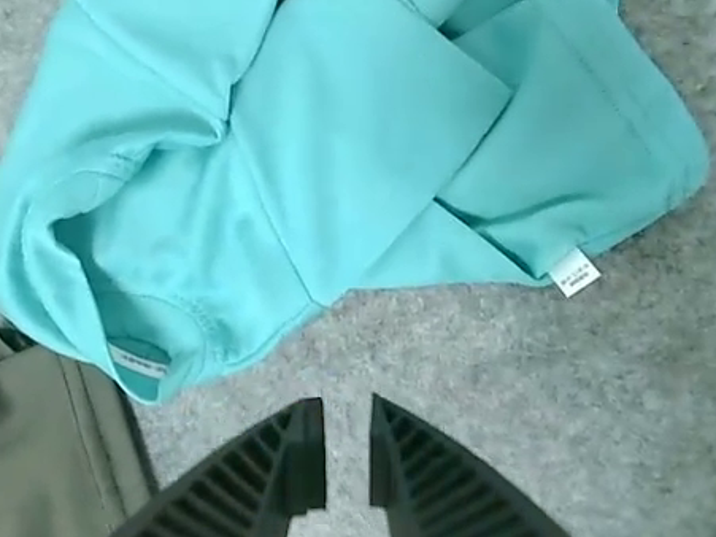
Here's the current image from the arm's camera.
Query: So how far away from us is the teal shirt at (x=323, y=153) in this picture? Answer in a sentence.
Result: The teal shirt at (x=323, y=153) lies at roughly 25.9 cm from the camera.
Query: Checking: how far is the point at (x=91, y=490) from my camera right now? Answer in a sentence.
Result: The distance between the camera and the point at (x=91, y=490) comes out to 28.4 cm.
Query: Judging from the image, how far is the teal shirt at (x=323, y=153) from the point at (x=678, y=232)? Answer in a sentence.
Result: The distance separating the teal shirt at (x=323, y=153) and the point at (x=678, y=232) is roughly 13.0 cm.
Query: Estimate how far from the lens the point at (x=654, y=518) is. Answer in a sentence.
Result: The z-distance from the camera to the point at (x=654, y=518) is 25.7 cm.
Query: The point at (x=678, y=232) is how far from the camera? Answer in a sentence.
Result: As far as I can tell, the point at (x=678, y=232) is 25.5 cm from the camera.
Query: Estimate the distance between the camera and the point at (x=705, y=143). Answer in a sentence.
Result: The image puts the point at (x=705, y=143) at a depth of 25.3 cm.
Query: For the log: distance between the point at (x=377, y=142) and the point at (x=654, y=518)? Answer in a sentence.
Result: Between the point at (x=377, y=142) and the point at (x=654, y=518), the distance is 16.9 cm.
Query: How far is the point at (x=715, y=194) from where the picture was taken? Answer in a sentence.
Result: The point at (x=715, y=194) appears at a camera distance of 25.3 cm.
